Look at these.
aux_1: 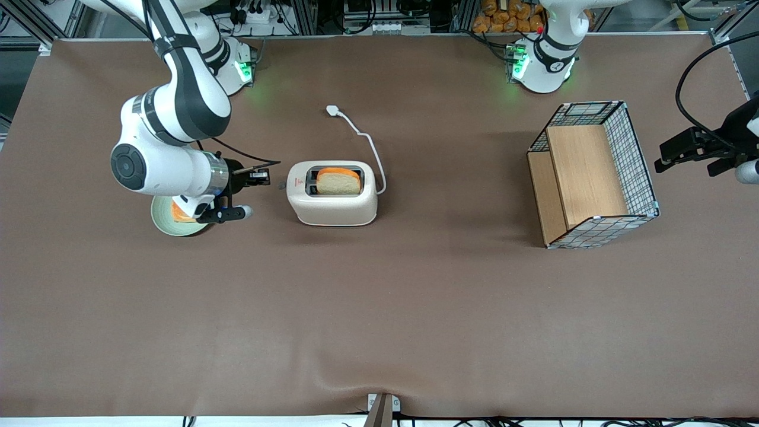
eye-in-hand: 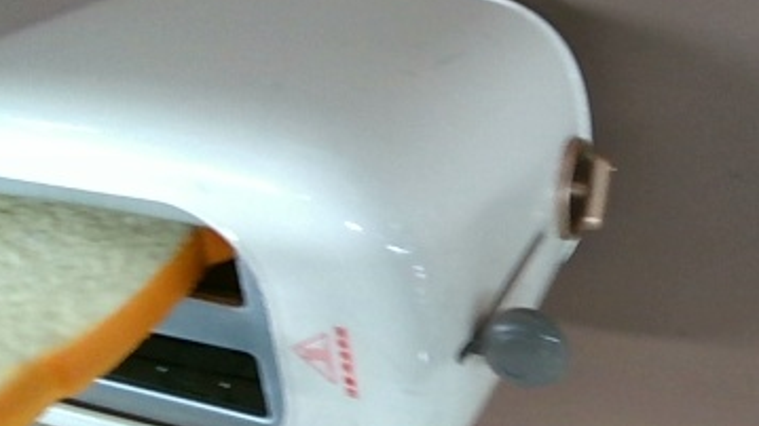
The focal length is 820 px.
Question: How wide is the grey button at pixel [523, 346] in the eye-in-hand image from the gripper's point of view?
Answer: ~2.4 cm

